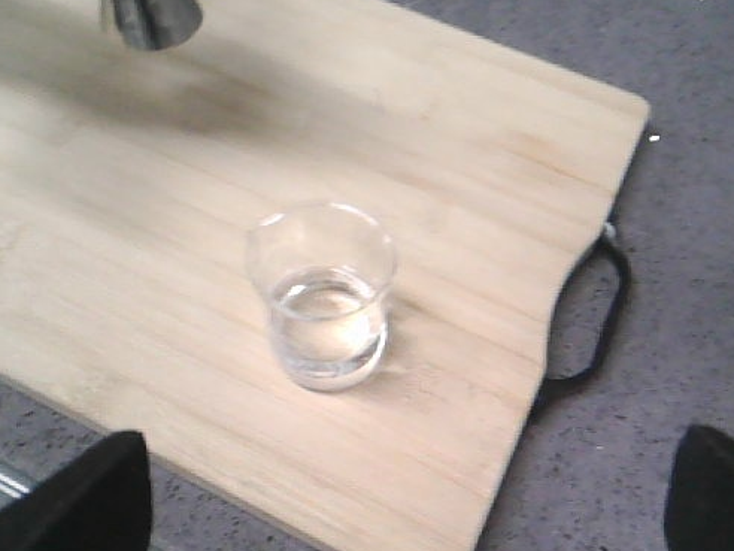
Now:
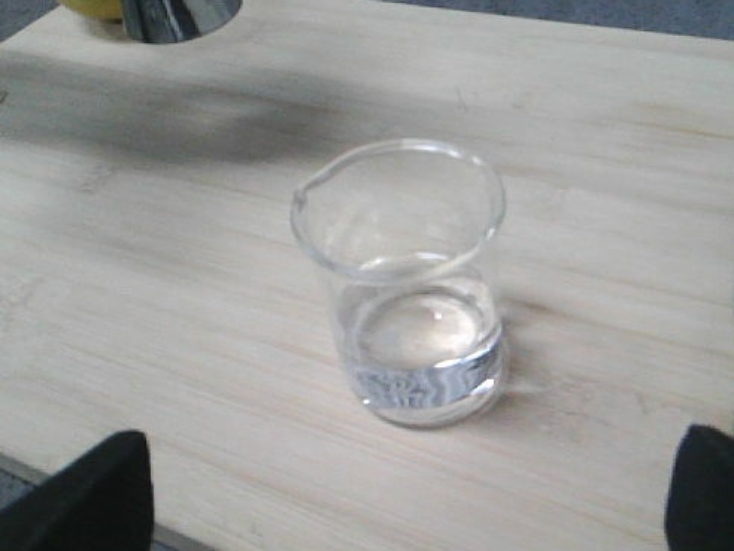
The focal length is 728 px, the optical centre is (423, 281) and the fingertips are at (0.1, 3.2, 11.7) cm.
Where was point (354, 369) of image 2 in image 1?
[277, 345]
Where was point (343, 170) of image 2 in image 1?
[285, 218]
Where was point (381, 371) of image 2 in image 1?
[297, 352]
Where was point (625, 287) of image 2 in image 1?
[477, 298]
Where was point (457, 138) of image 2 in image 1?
[371, 141]
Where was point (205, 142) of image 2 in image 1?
[155, 107]
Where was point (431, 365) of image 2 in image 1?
[334, 359]
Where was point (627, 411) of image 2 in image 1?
[460, 393]
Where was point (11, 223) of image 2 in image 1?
out of view
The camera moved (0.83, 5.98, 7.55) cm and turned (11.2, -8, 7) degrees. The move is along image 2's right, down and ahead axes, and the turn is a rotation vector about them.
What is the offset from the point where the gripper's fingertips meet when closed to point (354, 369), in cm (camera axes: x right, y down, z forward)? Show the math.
In image 1: (277, 345)
Lens distortion: small
Without the rotation = (277, 345) rotated by (-11.2, 8, -7) degrees = (395, 502)
Shift in y = 502 - 369 = 133 px
Pixels from centre = 502 - 281 = 221 px
Depth = (focal length * move down - pixels from centre * move ahead) / shift = (728 * 5.98 - 221 * 7.55) / 133 = (4353.44 - 1668.55) / 133 = 2684.89 / 133 = 20.2 cm
Right of the camera = (x - centre x) * depth / focal length = (354 - 423) * 20.2 / 728 = -1.9 cm
Down from the camera = (y - centre y) * depth / focal length = (369 - 281) * 20.2 / 728 = 2.4 cm
Offset = (right, down, depth) - fingertips = (-1.9, 2.4, 20.2) - (0.1, 3.2, 11.7) = (-2.0, -0.8, 8.5) cm
Would closing now pinch that exact spot? no
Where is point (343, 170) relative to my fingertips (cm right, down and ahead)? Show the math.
In image 1: (285, 218)
Lens distortion: small
Without the rotation = (285, 218) rotated by (-11.2, 8, -7) degrees = (390, 371)
Shift in y = 371 - 170 = 201 px
Pixels from centre = 371 - 281 = 90 px
Depth = (focal length * move down - pixels from centre * move ahead) / shift = (728 * 5.98 - 90 * 7.55) / 201 = (4353.44 - 679.5) / 201 = 3673.94 / 201 = 18.3 cm
Right of the camera = (x - centre x) * depth / focal length = (343 - 423) * 18.3 / 728 = -2.0 cm
Down from the camera = (y - centre y) * depth / focal length = (170 - 281) * 18.3 / 728 = -2.8 cm
Offset = (right, down, depth) - fingertips = (-2.0, -2.8, 18.3) - (0.1, 3.2, 11.7) = (-2.1, -6.0, 6.6) cm
Would closing now pinch that exact spot? no
